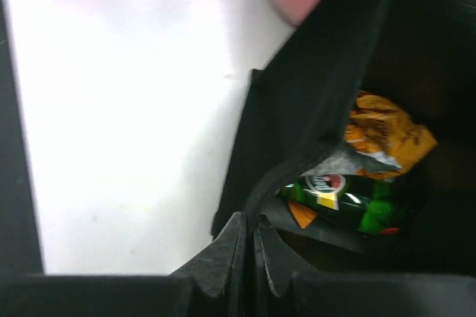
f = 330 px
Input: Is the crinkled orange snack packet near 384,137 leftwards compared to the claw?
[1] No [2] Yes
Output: 1
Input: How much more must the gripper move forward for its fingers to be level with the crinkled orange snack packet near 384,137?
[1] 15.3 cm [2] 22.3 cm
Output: 2
